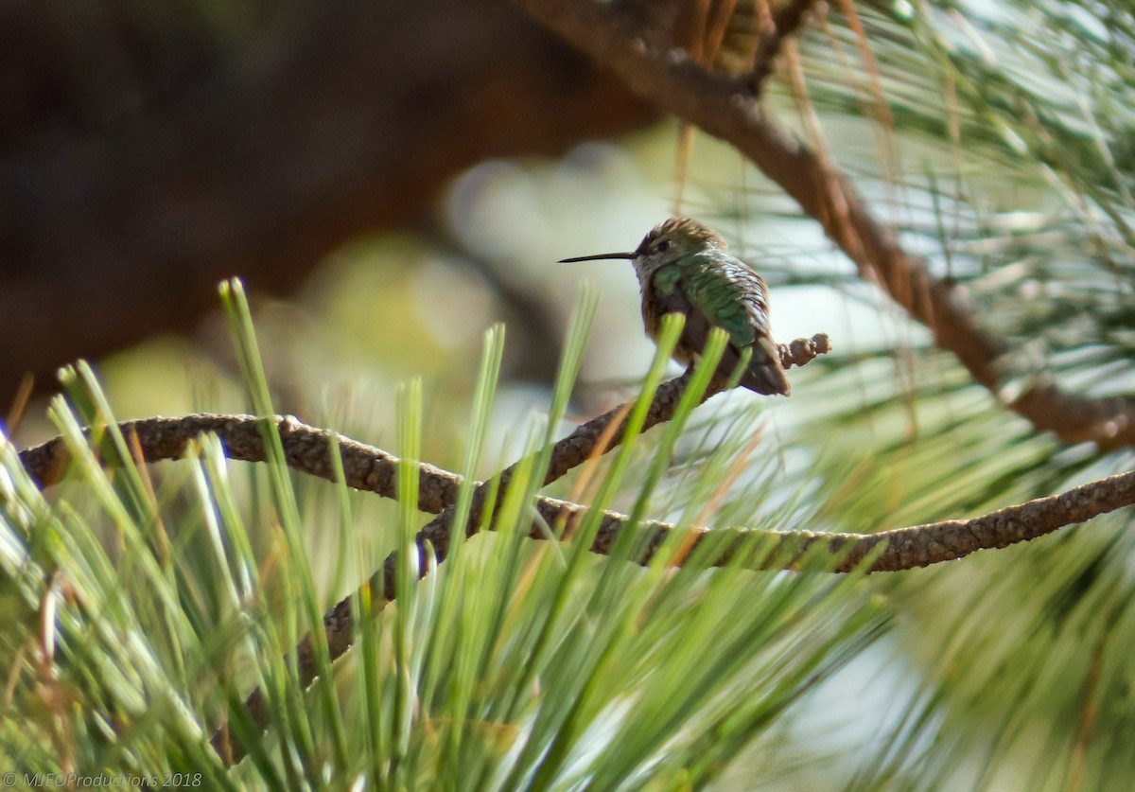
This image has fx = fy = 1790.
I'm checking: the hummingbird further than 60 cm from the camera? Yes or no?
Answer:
no
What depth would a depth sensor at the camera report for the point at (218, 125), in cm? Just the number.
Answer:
54.8
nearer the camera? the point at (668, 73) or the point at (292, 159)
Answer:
point at (668, 73)
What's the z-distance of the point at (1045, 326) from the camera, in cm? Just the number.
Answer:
40.1
